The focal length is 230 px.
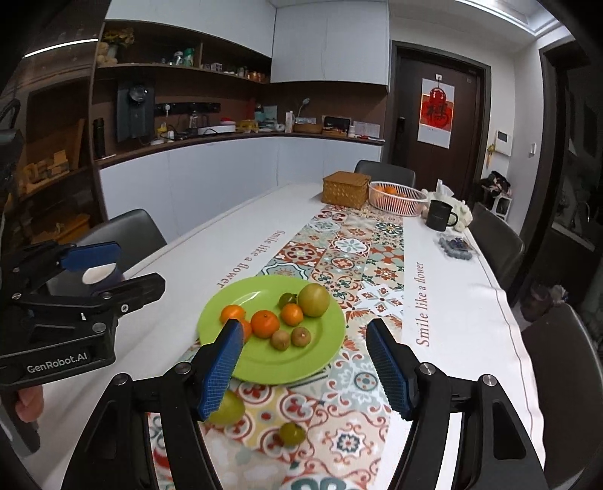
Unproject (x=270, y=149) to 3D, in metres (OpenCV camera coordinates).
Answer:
(-0.289, -0.920, 1.775)

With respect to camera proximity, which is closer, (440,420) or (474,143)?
(440,420)

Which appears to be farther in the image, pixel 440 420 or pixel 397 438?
pixel 397 438

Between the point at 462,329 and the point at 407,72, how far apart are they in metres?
2.340

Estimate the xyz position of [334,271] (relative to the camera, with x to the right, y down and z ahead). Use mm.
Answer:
(62, 25, 485)

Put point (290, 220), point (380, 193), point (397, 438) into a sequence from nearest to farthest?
point (397, 438), point (290, 220), point (380, 193)

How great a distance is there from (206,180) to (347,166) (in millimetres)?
1129

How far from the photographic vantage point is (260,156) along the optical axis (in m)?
1.682

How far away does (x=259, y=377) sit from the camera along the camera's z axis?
0.250 metres

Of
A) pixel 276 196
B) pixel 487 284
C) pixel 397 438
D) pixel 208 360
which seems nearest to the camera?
pixel 208 360

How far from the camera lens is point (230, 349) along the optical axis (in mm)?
101

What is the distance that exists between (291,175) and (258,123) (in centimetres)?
68.1

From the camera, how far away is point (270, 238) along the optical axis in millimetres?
602

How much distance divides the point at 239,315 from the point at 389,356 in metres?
0.275

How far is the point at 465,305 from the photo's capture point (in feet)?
1.311

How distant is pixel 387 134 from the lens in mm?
1757

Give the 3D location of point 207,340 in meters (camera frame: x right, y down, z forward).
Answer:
(-0.135, 0.112, 0.289)

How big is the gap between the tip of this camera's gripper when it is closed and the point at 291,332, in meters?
0.196

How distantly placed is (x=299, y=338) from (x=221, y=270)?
9.94 inches

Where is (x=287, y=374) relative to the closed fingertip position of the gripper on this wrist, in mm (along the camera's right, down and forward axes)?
(-23, 103, 130)

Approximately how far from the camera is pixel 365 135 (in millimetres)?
1811

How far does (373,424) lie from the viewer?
21.4 centimetres

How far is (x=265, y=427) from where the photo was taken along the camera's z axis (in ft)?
0.688

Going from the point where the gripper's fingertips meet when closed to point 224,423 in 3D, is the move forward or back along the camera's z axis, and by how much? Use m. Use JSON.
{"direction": "forward", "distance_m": 0.057}

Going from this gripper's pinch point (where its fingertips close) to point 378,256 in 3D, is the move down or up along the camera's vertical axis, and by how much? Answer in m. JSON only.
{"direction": "up", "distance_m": 0.043}

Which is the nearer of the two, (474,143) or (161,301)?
(161,301)

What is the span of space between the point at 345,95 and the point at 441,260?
6.190 ft
